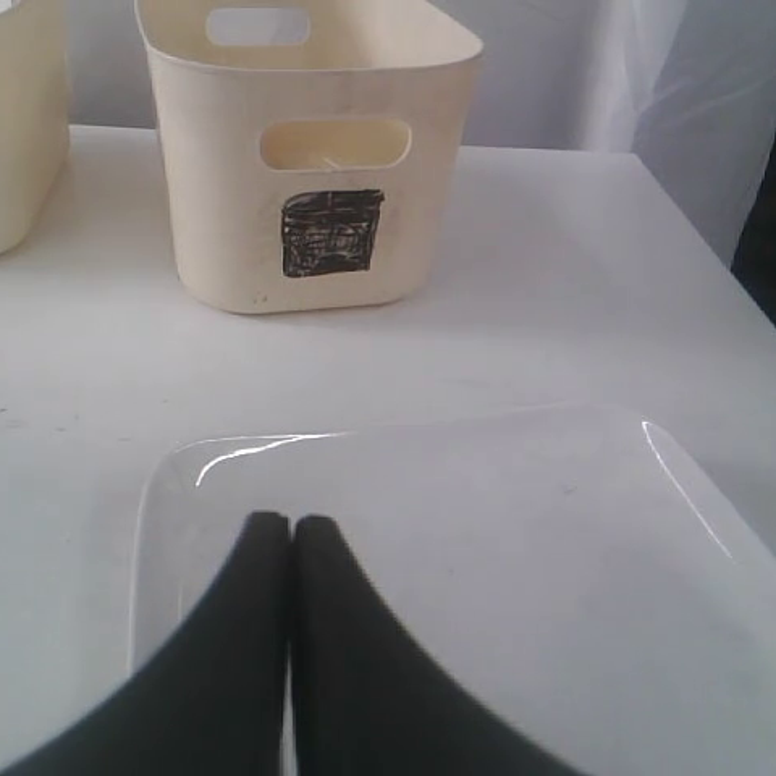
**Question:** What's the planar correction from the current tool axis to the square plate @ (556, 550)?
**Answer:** right: 11 cm / down: 12 cm

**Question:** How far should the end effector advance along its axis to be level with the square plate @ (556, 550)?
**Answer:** 18 cm

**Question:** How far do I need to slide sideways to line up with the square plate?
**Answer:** right: 11 cm

